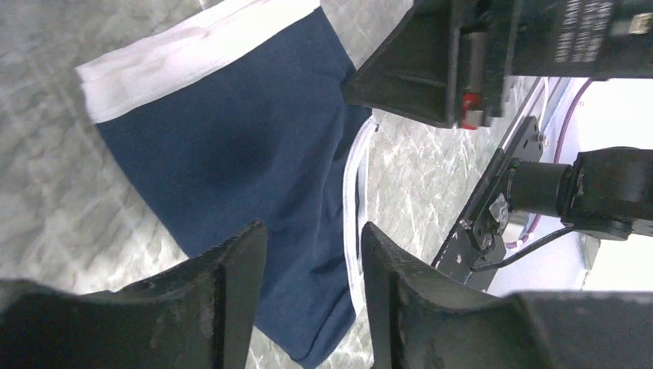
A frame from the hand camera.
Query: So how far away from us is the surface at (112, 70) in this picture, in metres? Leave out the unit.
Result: 0.142
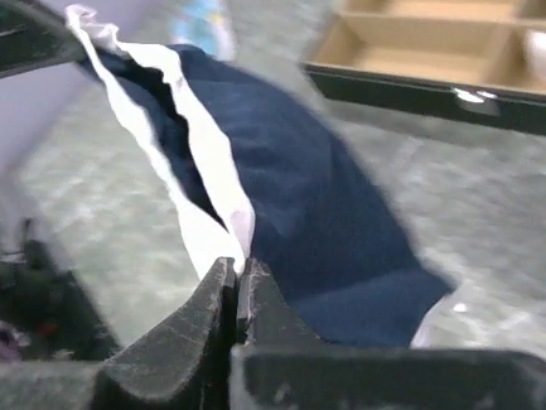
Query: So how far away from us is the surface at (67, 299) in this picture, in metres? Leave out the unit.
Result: 0.589
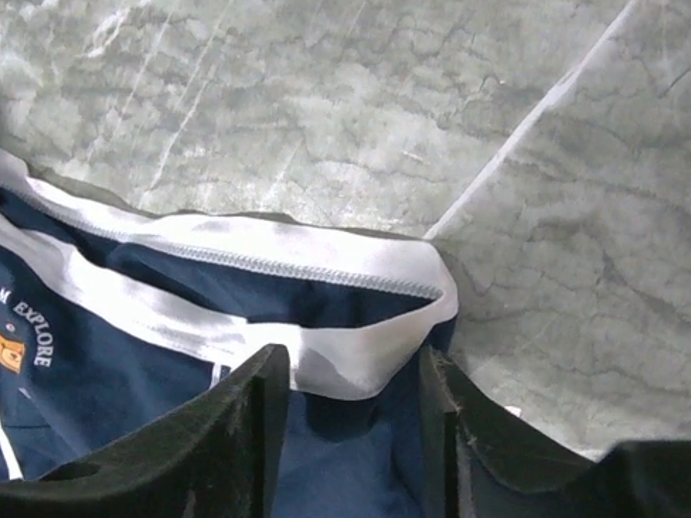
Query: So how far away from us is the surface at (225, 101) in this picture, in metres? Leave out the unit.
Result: 0.174
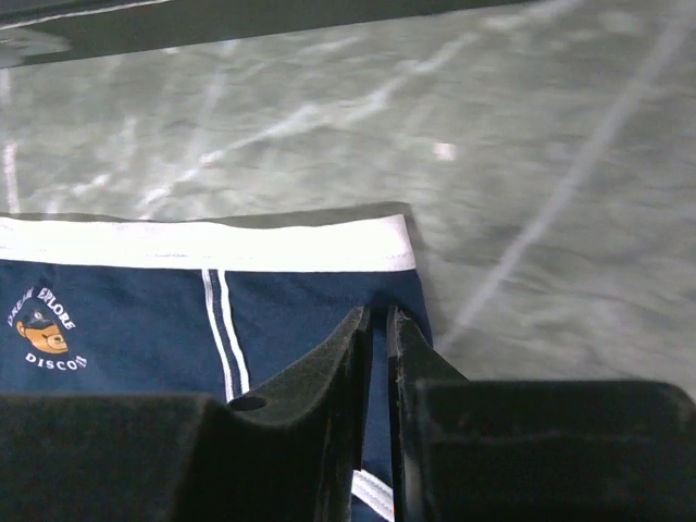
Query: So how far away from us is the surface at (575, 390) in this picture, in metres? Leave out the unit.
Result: 0.033
